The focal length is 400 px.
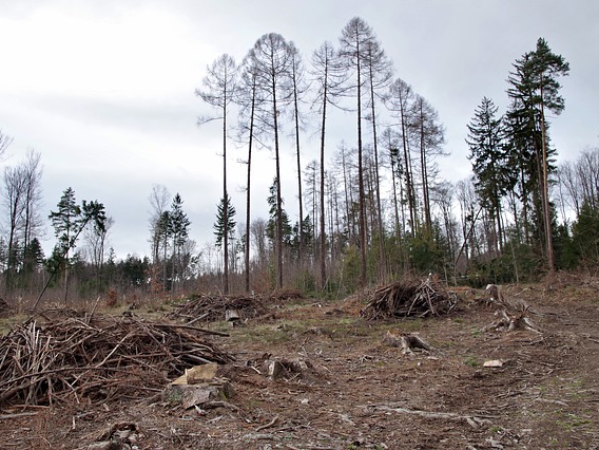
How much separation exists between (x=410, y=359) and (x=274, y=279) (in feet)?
64.8

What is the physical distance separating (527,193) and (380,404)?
28.7 m

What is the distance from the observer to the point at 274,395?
15.5ft

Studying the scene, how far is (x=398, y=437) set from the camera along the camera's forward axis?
3511 millimetres

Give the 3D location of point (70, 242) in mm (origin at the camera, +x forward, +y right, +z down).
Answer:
(27350, -15726, 1200)

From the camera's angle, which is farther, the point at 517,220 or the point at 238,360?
the point at 517,220

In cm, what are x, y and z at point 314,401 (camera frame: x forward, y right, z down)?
(458, 17, 200)

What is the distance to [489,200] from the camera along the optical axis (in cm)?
2946

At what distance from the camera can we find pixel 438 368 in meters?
6.25

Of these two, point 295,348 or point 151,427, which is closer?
point 151,427

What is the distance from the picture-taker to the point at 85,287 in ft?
145

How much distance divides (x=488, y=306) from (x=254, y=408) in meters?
9.89

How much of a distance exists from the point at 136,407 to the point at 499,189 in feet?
101

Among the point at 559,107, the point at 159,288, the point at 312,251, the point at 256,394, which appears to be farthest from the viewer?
the point at 312,251

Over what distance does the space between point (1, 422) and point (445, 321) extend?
9854 millimetres

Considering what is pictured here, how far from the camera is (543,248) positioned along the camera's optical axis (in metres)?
26.3

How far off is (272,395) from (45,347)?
3077 millimetres

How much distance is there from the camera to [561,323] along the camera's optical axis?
957cm

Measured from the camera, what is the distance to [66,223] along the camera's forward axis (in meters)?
35.6

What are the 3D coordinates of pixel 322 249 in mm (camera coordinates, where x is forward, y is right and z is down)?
(22020, 1221, 1353)

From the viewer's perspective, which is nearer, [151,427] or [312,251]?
[151,427]

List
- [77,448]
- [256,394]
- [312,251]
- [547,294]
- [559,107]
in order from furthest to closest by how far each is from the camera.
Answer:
1. [312,251]
2. [559,107]
3. [547,294]
4. [256,394]
5. [77,448]

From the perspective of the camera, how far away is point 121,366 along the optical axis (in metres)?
5.29
